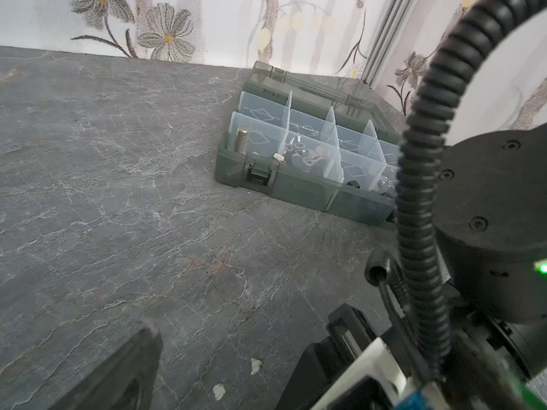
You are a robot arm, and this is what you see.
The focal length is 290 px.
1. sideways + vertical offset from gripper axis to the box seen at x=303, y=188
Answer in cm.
right 1, then down 7
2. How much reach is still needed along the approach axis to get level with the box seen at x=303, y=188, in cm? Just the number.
23
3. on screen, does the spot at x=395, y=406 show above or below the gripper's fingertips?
below
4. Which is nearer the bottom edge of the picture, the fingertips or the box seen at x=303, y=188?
the fingertips
